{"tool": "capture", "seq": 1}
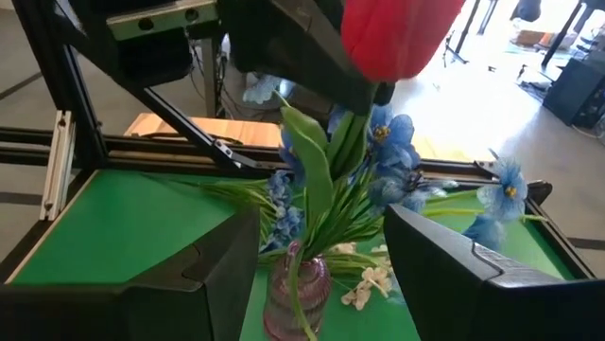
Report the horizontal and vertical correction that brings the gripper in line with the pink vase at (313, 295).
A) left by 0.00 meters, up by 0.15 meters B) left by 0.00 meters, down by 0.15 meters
B
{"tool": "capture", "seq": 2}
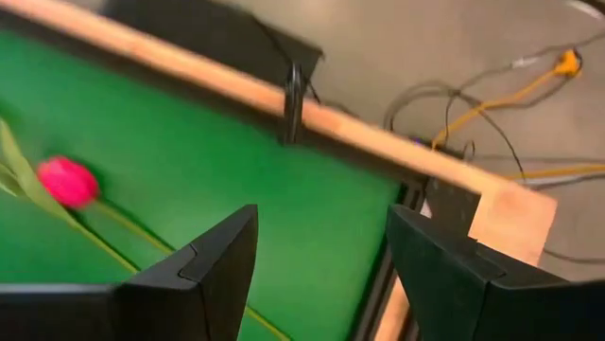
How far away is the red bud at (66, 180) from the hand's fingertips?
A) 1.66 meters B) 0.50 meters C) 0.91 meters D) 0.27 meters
D
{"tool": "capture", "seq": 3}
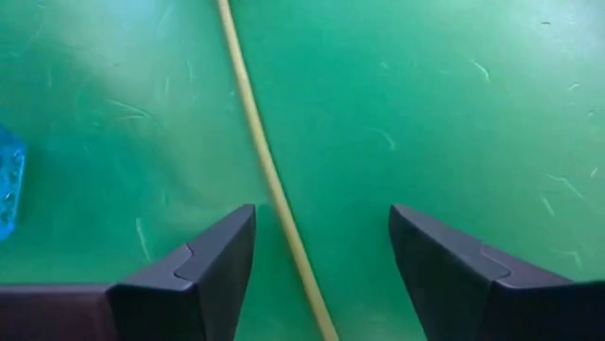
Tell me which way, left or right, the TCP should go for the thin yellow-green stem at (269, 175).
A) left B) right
A
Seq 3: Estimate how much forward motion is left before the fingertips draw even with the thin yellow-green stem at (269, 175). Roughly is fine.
0.02 meters
